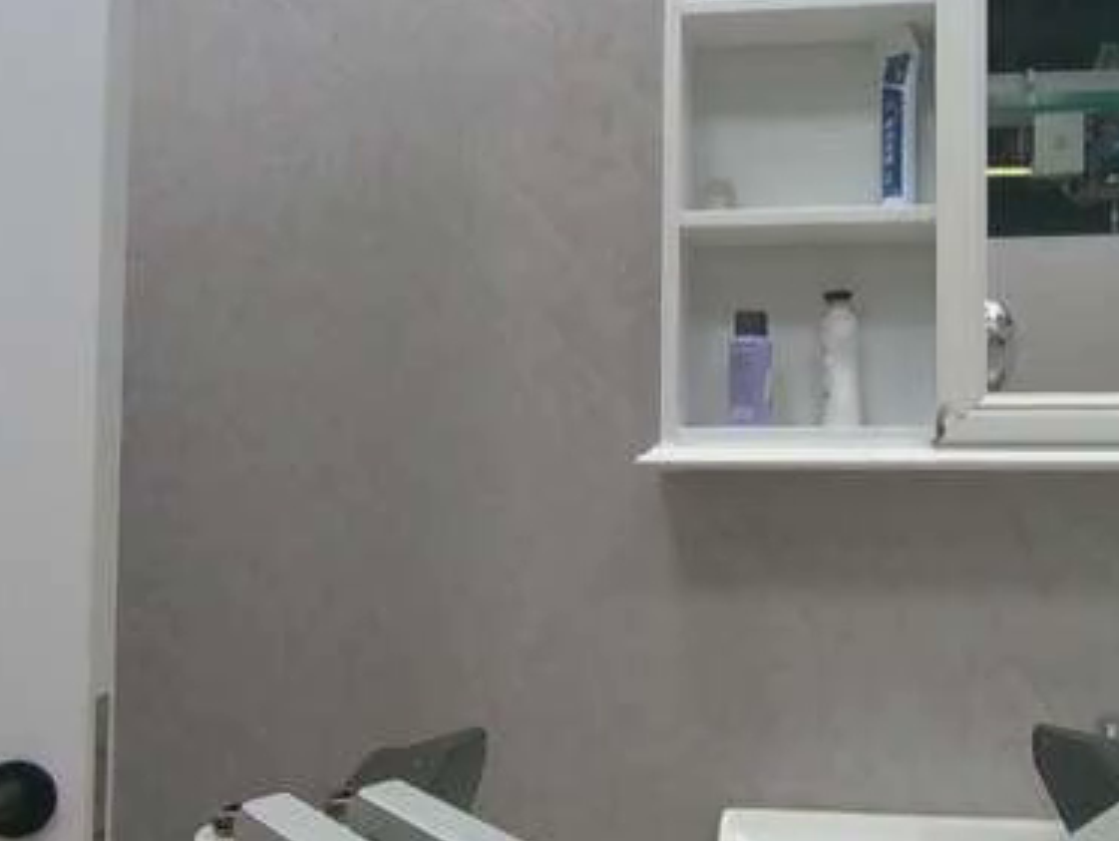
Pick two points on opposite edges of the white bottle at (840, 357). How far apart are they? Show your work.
True size ≈ 13.7 cm
Endpoints: (840, 291), (840, 426)
Apparent size = 426 - 291 = 135 px
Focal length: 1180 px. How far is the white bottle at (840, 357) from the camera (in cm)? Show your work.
Distance = focal length * true size / apparent size = 1180 * 13.7 / 135 = 119.7 cm
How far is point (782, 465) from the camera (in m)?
1.12
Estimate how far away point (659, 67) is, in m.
1.26
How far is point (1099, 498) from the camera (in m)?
1.19
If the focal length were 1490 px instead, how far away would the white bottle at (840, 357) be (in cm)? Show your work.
Distance = focal length * true size / apparent size = 1490 * 13.7 / 135 = 151.2 cm
